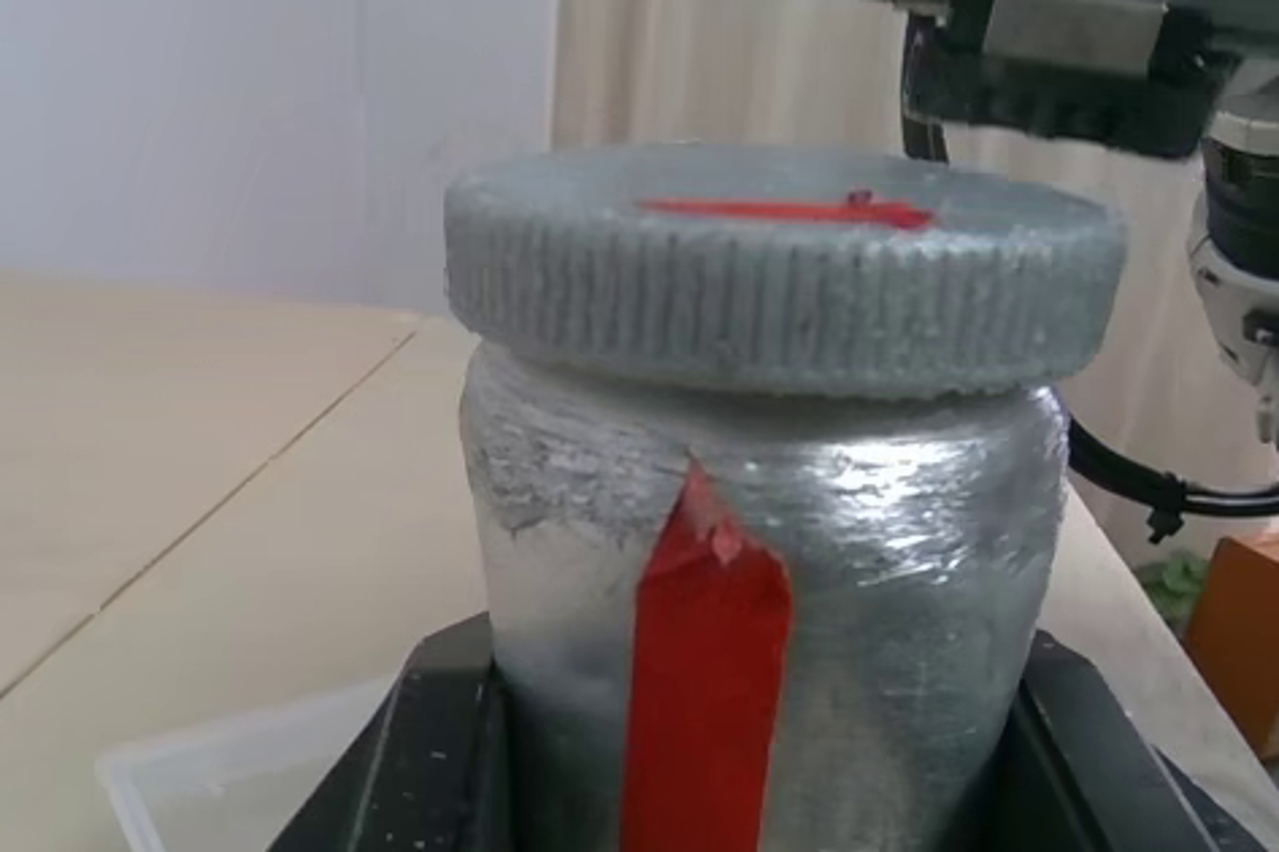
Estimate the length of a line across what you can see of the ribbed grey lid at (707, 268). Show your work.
Actual span: about 4.1 cm
Opposite edges: (447, 256), (1115, 287)
Span in pixels = sqrt((1115 - 447)^2 + (287 - 256)^2) = 669 px
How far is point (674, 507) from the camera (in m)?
0.063
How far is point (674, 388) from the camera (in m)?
0.063
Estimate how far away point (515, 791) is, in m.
0.080
